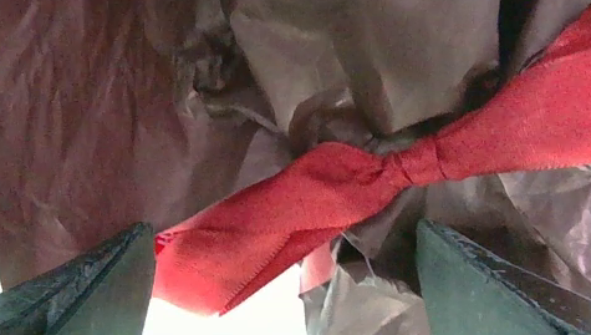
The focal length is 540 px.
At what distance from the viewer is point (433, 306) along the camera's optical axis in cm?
13.1

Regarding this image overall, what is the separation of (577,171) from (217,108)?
97 mm

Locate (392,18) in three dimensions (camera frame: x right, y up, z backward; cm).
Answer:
(2.1, 3.2, -11.5)

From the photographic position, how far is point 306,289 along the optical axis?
0.198m

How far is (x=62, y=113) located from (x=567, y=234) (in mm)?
137

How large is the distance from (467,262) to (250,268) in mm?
59

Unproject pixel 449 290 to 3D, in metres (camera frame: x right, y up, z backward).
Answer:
(0.034, -0.027, -0.118)

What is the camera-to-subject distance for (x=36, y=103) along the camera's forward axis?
138mm

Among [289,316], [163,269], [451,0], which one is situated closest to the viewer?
[451,0]

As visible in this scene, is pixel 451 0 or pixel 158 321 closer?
pixel 451 0

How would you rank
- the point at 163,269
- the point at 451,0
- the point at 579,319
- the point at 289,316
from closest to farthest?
the point at 579,319
the point at 451,0
the point at 163,269
the point at 289,316

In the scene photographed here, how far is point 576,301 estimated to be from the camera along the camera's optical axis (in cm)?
8.8

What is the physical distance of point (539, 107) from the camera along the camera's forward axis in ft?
0.393

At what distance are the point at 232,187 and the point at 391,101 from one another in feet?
0.165

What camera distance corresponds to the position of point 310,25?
0.398 ft

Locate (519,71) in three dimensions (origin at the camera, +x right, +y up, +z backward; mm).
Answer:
(52, 22, -124)

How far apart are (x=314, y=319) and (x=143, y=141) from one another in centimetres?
9.3

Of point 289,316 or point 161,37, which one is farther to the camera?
point 289,316

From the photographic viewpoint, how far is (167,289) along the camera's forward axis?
0.508 feet

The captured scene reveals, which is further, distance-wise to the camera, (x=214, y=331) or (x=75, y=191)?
(x=214, y=331)

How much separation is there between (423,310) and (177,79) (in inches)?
4.06

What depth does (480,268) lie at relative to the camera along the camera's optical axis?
0.104 metres

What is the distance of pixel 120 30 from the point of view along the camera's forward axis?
139mm
